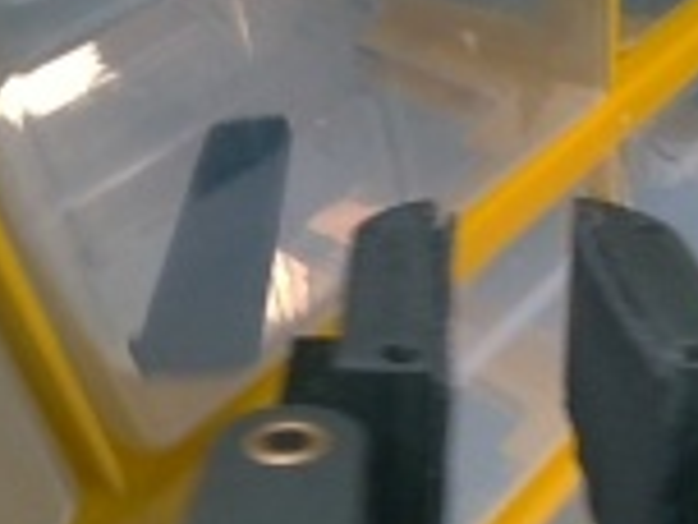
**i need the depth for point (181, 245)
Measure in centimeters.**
11.8 cm.

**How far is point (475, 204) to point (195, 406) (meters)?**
0.069 m.

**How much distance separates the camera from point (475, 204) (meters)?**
0.177 m.

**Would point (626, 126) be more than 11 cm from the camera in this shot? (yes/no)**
Yes.

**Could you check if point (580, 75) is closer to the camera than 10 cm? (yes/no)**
No.

